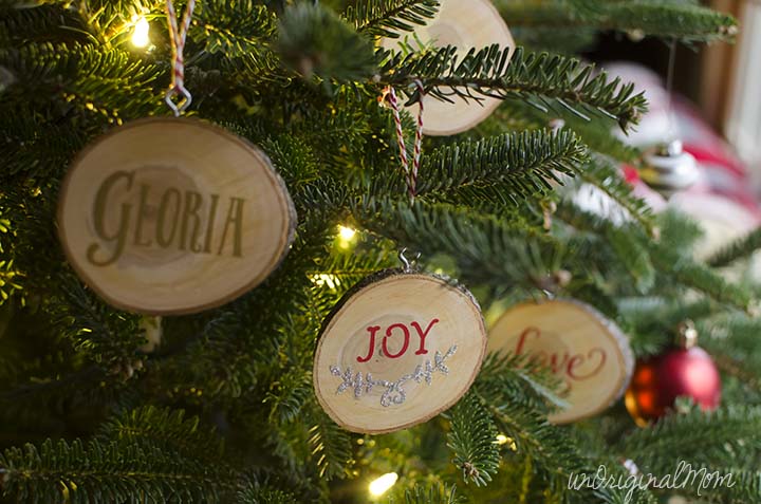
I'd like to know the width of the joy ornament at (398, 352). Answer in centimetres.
8.5cm

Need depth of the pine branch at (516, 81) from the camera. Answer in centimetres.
50.5cm

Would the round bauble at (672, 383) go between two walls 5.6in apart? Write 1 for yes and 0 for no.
1

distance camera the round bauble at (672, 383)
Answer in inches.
29.7in

